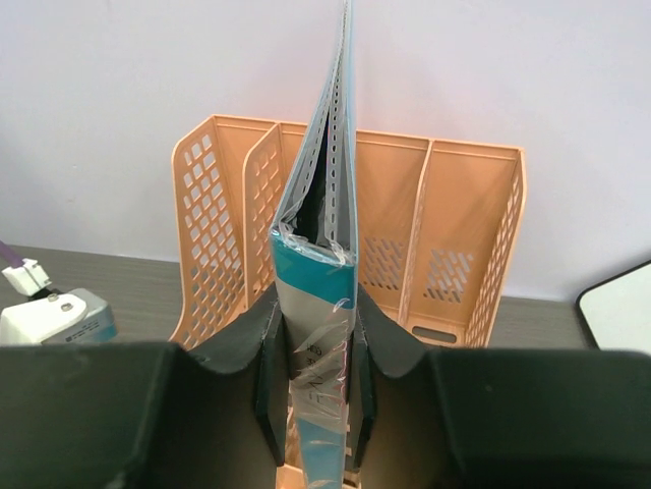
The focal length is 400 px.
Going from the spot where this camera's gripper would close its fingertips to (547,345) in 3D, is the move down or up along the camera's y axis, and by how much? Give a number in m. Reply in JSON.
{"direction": "down", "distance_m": 0.114}

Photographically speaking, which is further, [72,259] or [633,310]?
[72,259]

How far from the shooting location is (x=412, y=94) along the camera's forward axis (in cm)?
42.9

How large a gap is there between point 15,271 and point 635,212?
0.618 meters

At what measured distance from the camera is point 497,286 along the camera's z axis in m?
0.342

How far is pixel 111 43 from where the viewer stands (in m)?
0.442

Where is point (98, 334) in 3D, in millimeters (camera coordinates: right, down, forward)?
(-144, 57, 248)

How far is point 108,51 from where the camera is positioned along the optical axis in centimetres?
44.9

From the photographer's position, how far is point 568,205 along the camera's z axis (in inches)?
19.20

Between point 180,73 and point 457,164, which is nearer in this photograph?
point 457,164

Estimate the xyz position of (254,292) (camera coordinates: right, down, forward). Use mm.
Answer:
(-79, 53, 433)

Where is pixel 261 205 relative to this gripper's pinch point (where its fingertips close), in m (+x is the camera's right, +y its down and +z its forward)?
(-0.065, -0.058, 0.265)

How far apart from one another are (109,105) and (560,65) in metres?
0.514

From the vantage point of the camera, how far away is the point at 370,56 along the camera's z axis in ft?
1.345

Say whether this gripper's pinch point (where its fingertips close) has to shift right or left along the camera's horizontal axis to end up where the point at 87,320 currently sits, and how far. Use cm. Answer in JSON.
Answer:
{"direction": "left", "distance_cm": 14.1}

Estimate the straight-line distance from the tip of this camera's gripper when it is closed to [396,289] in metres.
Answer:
0.382

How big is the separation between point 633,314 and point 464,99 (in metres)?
0.332

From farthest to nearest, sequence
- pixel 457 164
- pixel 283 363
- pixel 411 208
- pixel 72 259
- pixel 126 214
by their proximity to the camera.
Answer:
pixel 72 259 → pixel 126 214 → pixel 411 208 → pixel 457 164 → pixel 283 363

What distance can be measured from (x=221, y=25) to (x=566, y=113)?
1.228 ft

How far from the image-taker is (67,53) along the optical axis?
457 mm

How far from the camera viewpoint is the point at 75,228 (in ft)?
2.149

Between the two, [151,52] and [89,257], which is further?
[89,257]

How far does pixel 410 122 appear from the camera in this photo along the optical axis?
0.451 metres

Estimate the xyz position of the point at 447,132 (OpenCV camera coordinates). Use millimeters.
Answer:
(136, -126, 451)

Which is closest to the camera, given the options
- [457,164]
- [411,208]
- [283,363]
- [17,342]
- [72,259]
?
[283,363]

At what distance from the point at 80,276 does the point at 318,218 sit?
0.683 meters

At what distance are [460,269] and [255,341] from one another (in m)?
0.409
